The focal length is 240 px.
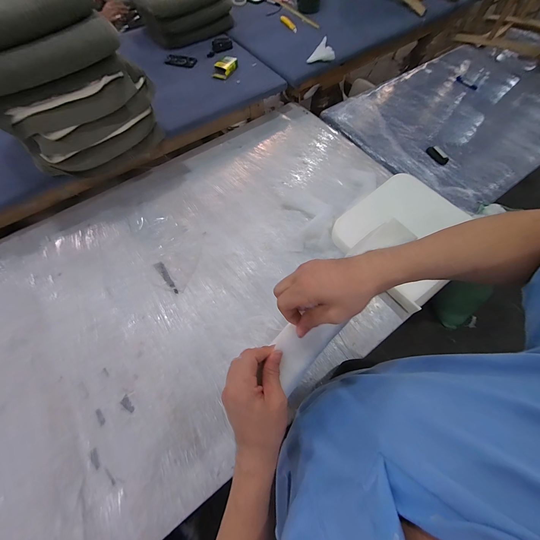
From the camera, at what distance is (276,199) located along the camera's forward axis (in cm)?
103.1

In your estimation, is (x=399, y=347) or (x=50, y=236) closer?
(x=50, y=236)

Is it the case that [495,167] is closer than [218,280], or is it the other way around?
[218,280]

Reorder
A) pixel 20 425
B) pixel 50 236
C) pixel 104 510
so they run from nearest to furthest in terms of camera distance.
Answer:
1. pixel 104 510
2. pixel 20 425
3. pixel 50 236

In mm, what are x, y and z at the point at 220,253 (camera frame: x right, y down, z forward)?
(-196, -66, 949)

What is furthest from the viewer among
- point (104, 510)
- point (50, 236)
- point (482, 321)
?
point (482, 321)

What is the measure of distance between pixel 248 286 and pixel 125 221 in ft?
1.97

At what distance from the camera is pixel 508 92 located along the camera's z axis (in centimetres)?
130.0

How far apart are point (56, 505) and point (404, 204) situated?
141.8 centimetres

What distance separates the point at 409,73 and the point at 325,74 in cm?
55.7

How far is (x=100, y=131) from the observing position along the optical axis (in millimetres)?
830

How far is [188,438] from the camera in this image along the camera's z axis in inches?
26.79

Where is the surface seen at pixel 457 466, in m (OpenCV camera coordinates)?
(0.133, 0.140, 0.170)

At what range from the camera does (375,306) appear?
0.84 meters

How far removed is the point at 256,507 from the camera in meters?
0.26

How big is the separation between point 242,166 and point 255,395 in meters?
1.06

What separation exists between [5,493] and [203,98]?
1.55 m

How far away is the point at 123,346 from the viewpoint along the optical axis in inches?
30.82

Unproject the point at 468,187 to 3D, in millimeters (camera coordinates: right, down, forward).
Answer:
(866, -359, 1041)

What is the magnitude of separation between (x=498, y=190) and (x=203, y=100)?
1.39 meters

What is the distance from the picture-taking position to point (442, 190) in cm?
103.3

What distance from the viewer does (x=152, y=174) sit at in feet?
3.50

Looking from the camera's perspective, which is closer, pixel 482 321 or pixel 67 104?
pixel 67 104
